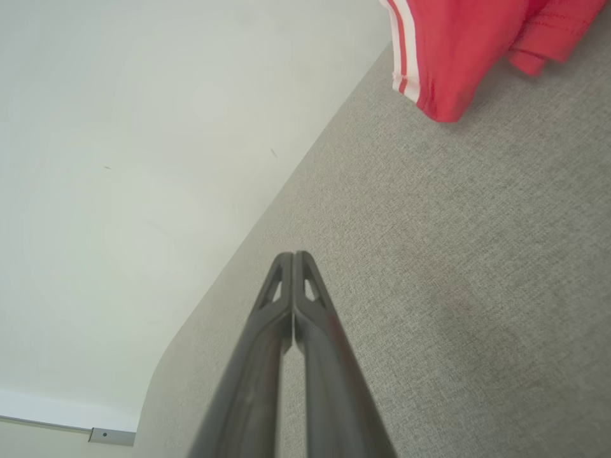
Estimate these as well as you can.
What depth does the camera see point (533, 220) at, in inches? Approximately 6.0 inches.
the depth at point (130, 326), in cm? Roughly 73.6 centimeters from the viewpoint.
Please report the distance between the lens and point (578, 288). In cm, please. It's about 12.7 centimeters away.
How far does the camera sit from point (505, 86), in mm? Close to 206 millimeters.
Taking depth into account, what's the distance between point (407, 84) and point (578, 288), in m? Roughly 0.153 meters in a straight line.
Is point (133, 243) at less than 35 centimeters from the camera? no
